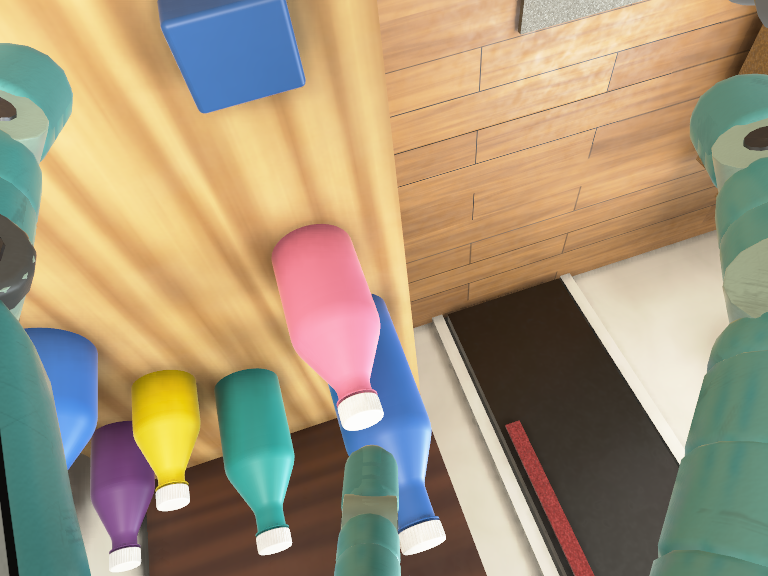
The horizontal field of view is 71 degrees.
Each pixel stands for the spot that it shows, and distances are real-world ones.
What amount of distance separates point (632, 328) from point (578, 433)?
606 mm

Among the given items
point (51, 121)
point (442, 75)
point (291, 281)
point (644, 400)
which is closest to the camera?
point (51, 121)

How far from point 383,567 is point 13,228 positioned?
0.114m

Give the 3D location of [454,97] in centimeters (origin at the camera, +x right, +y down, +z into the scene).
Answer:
(20.4, -55.2, 155.9)

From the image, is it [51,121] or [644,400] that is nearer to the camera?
[51,121]

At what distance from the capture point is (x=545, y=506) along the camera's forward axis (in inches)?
77.15

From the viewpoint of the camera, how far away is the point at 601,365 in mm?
2276

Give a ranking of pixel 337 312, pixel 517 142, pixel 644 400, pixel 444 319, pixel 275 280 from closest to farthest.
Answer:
pixel 337 312
pixel 275 280
pixel 517 142
pixel 644 400
pixel 444 319

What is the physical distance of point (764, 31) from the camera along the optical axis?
1633mm

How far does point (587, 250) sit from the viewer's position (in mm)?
2463

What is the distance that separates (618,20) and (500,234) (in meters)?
0.859

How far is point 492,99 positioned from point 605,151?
596mm

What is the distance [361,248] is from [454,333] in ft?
6.493

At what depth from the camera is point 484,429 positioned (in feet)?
7.192

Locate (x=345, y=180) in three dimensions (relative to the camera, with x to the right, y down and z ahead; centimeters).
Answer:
(-3.3, -9.3, 46.4)

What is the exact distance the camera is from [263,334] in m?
0.608

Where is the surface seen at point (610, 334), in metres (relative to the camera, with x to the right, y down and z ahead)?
(1.018, 0.209, 2.418)

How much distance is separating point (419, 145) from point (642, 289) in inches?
58.19

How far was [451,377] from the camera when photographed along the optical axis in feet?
7.803

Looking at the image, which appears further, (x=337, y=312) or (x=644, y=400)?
(x=644, y=400)

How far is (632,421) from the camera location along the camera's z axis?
6.991ft

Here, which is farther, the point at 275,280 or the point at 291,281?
the point at 275,280

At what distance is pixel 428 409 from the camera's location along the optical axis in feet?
7.565
